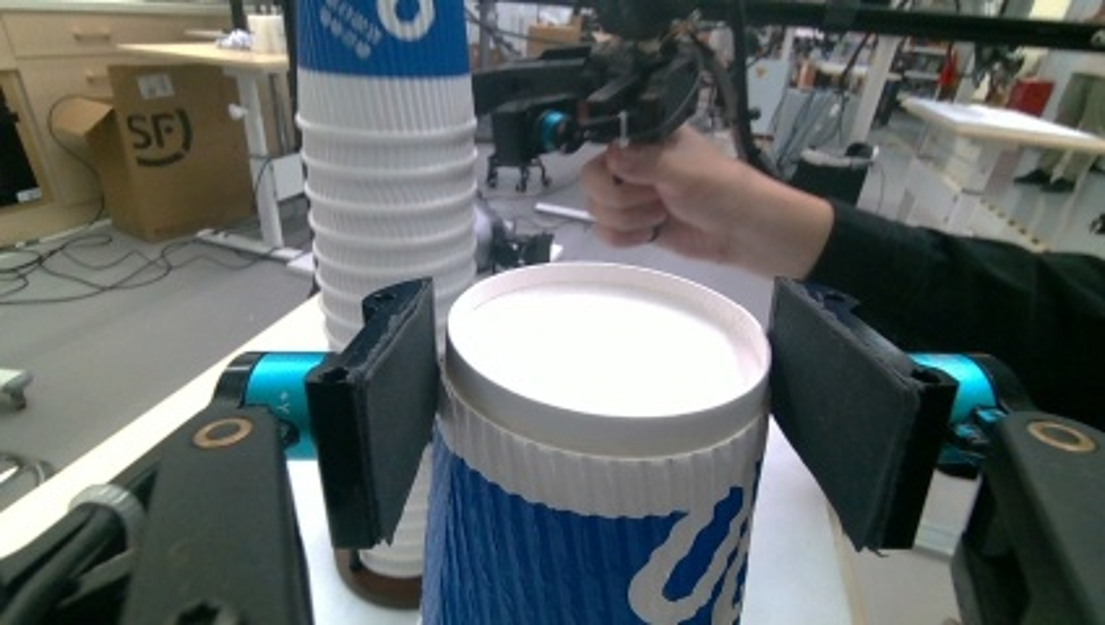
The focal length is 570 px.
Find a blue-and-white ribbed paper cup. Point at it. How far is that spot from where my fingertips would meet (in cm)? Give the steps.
Where the fingertips would meet: at (600, 349), depth: about 11.4 cm
Blue-and-white ribbed paper cup: at (600, 438), depth: about 8.0 cm
Ahead = object depth - fingertip depth = 8.0 - 11.4 = -3.4 cm
Right of the fingertips: about -0.3 cm
Down from the fingertips: about 1.1 cm
Total distance = sqrt(ahead^2 + right^2 + down^2) = sqrt((-3.4)^2 + (-0.3)^2 + 1.1^2) = 3.6 cm
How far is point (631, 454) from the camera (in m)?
0.081
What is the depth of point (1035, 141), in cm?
217.0
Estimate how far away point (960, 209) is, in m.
2.442
